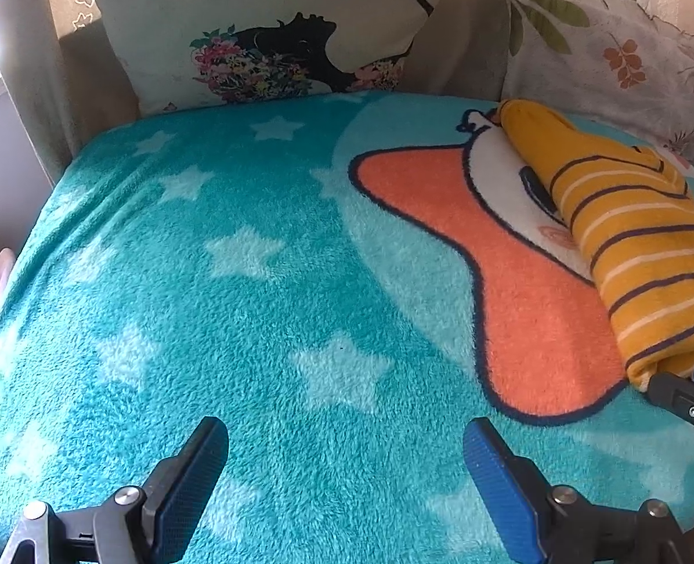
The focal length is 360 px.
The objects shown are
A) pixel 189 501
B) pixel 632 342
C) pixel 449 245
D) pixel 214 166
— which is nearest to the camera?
pixel 189 501

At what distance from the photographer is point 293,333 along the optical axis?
0.219 m

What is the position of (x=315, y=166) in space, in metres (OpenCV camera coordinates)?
(-0.028, -0.105, 0.313)

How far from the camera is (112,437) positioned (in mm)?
177

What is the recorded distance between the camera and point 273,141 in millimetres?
339

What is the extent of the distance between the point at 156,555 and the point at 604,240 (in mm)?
302

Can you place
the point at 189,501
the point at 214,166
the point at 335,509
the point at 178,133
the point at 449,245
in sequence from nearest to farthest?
the point at 189,501
the point at 335,509
the point at 449,245
the point at 214,166
the point at 178,133

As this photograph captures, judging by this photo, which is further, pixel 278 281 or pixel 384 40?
pixel 384 40

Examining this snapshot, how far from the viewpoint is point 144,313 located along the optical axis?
0.228 meters

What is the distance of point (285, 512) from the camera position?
6.20 inches

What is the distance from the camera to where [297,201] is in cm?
28.6

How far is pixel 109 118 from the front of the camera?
409 mm

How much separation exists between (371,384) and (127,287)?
0.199 metres

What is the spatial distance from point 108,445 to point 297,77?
1.274 ft

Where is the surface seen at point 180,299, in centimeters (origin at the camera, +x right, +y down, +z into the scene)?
(-11.8, 1.0, 23.4)

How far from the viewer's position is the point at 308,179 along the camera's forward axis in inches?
11.90

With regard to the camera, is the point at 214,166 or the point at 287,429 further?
the point at 214,166

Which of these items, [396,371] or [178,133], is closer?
[396,371]

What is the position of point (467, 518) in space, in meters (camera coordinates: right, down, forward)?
(0.066, 0.125, 0.153)

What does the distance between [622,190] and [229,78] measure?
398 mm

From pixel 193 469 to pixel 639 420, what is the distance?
0.272 metres

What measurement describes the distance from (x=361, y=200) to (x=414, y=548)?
25.0 cm

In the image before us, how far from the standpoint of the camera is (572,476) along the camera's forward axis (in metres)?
0.160
